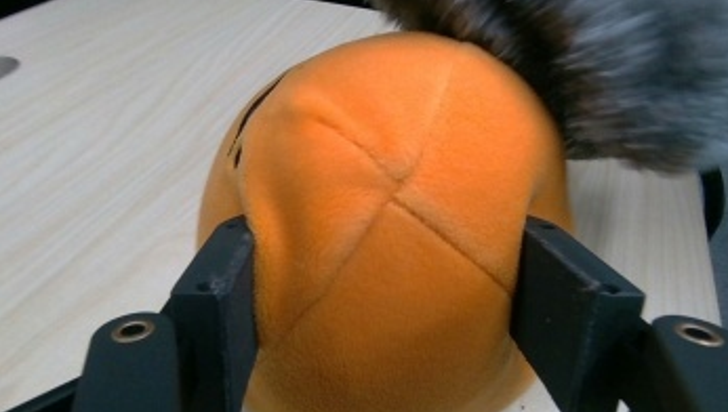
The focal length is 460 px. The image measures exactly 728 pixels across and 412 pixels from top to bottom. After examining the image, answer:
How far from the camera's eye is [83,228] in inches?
9.25

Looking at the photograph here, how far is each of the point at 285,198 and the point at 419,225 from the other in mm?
25

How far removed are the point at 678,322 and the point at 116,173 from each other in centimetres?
28.2

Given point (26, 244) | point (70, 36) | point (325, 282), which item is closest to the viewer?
point (325, 282)

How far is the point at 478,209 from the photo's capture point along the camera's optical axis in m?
0.09

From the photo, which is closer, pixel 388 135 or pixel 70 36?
pixel 388 135

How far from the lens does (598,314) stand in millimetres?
72

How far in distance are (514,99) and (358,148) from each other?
36 millimetres

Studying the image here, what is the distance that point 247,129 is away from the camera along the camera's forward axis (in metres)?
0.10

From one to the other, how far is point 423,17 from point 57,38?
41.7cm

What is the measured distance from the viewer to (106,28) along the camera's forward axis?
1.385 ft

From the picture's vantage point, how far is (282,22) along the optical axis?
0.44 m

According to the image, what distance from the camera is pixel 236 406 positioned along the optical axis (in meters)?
0.07

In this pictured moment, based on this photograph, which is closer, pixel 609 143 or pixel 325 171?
pixel 325 171

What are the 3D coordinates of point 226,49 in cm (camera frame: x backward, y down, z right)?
(-39.2, -13.6, -12.0)

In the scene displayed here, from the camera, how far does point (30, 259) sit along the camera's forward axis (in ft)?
0.72

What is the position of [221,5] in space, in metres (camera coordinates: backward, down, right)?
(-0.467, -0.207, -0.147)

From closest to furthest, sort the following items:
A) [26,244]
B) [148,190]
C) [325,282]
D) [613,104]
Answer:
[325,282] < [613,104] < [26,244] < [148,190]

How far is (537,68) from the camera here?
0.347 feet

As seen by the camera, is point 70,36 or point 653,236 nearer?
point 653,236

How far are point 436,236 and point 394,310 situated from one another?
1.5 centimetres

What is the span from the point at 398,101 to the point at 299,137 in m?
0.02

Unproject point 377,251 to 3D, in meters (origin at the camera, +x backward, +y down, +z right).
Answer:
(-0.083, 0.008, 0.002)
